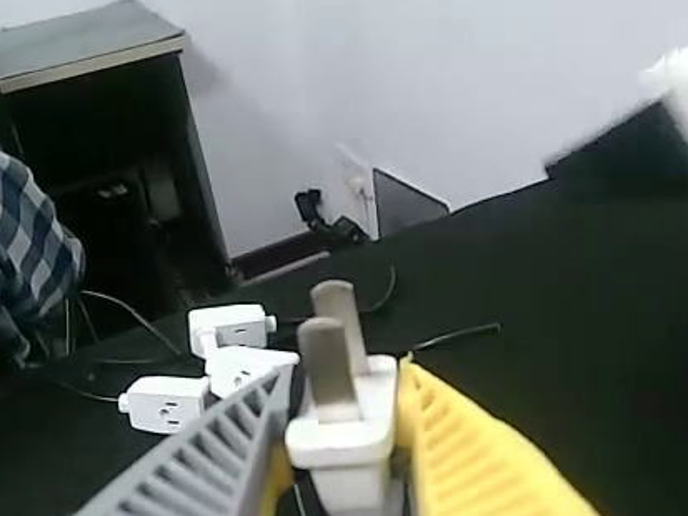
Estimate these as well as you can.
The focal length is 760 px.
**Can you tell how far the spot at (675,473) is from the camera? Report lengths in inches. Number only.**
14.9

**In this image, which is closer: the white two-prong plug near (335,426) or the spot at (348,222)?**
white two-prong plug near (335,426)

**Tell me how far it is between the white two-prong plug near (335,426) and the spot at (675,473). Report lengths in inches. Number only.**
12.6

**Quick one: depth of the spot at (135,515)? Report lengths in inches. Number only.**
3.6

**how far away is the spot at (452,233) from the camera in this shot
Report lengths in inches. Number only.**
24.2

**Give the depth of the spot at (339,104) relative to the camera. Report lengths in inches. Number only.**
60.4

